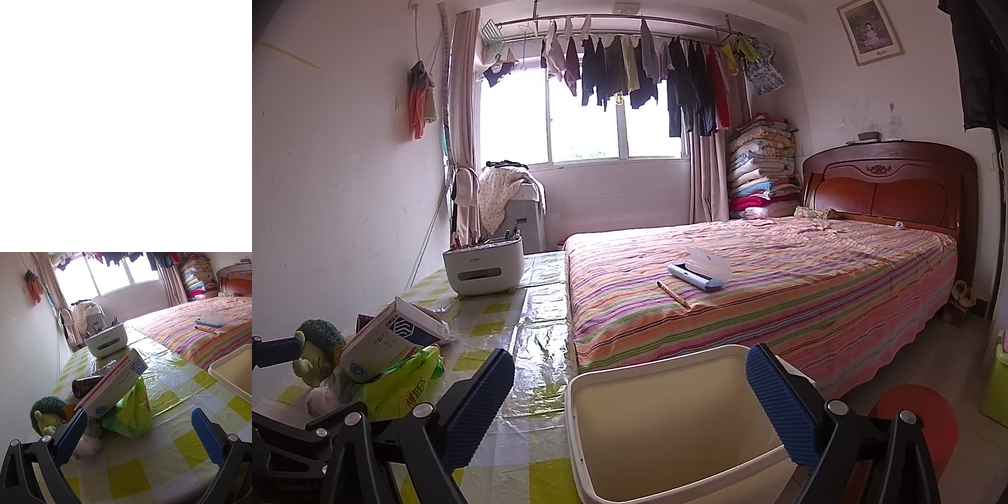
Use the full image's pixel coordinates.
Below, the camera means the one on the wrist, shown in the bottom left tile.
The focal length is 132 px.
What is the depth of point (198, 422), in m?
0.096
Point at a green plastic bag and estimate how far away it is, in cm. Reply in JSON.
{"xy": [135, 411], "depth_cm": 20.5}
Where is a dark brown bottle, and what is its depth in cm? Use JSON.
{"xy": [86, 384], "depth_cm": 26.1}
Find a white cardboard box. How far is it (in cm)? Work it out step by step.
Location: (115, 384)
Edge pixels: (103, 376), (123, 396)
Size in the image = sqrt((123 - 103)^2 + (396 - 376)^2) = 28 px
Actual size ≈ 4.5 cm
Depth = focal length * actual size / size in the image = 132 * 4.5 / 28 = 21.2 cm
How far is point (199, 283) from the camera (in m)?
1.956
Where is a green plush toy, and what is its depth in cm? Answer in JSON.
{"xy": [49, 416], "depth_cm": 21.4}
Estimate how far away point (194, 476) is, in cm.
11.8
